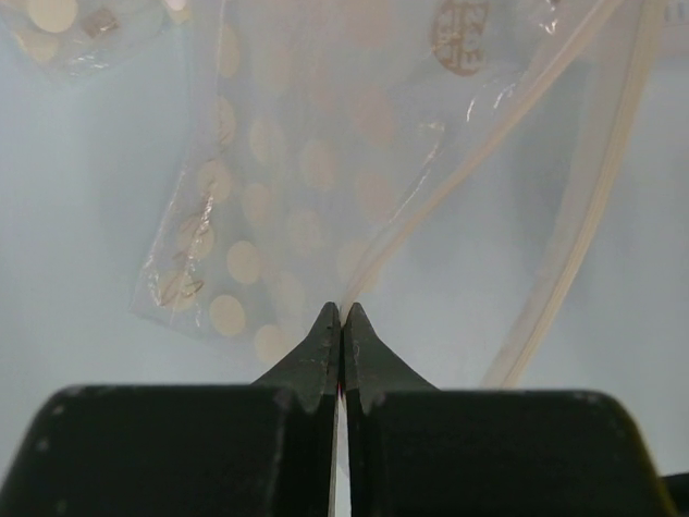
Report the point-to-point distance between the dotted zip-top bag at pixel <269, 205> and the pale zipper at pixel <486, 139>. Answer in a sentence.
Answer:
Taking depth into account, the dotted zip-top bag at pixel <269, 205> and the pale zipper at pixel <486, 139> are 15.5 centimeters apart.
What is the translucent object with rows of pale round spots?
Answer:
It appears to be a plastic bag with a dotted pattern.
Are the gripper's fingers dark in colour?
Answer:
Yes, the gripper's fingers are dark.
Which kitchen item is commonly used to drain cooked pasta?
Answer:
A colander
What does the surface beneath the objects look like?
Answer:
It is a plain, smooth, pale bluish-grey surface.
